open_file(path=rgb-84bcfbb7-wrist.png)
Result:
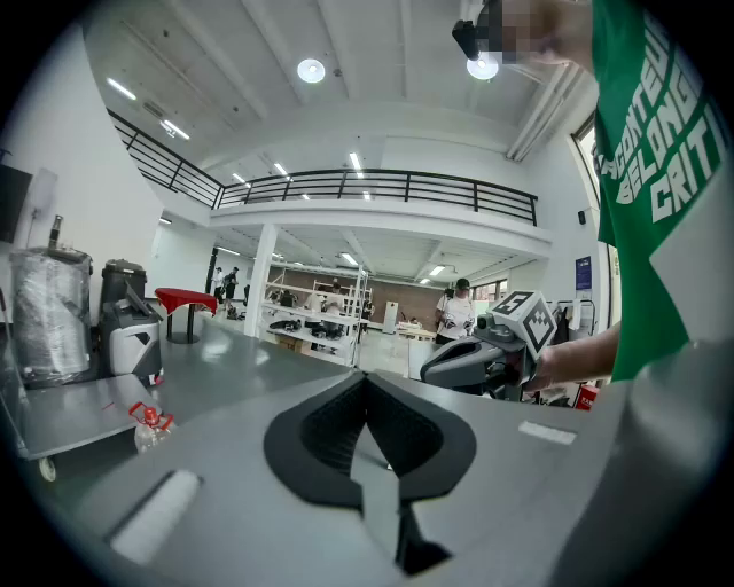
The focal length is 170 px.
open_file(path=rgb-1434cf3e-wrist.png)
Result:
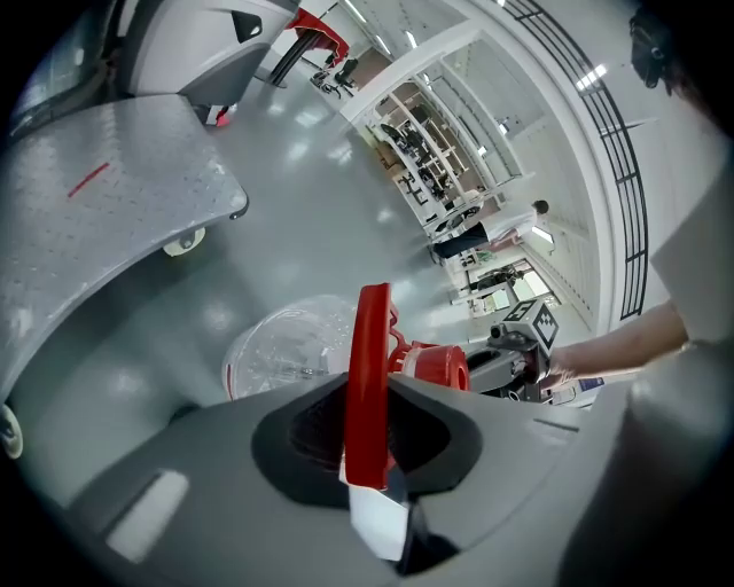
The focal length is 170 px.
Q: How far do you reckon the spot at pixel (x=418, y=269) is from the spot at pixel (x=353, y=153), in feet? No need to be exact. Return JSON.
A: {"estimate_ft": 5}
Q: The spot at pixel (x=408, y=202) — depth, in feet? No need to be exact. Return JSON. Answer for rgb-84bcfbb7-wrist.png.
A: {"estimate_ft": 8}
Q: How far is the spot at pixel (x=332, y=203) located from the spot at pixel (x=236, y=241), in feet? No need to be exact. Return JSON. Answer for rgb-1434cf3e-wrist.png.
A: {"estimate_ft": 2}
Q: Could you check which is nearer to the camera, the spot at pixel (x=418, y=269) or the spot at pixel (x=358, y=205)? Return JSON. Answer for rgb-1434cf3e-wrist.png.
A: {"estimate": "spot at pixel (x=358, y=205)"}
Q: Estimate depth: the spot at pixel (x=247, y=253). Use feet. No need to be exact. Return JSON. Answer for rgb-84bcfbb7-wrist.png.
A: {"estimate_ft": 21}
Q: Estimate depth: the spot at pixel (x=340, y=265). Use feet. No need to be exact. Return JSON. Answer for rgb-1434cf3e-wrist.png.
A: {"estimate_ft": 3}
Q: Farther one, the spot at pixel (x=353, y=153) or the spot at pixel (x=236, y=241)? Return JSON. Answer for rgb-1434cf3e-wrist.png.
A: {"estimate": "spot at pixel (x=353, y=153)"}
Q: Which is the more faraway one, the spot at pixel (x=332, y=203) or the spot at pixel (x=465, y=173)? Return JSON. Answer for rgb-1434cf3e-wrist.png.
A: {"estimate": "spot at pixel (x=465, y=173)"}
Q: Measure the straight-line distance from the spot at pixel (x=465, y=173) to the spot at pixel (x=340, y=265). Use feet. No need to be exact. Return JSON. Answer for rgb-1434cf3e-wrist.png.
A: {"estimate_ft": 24}
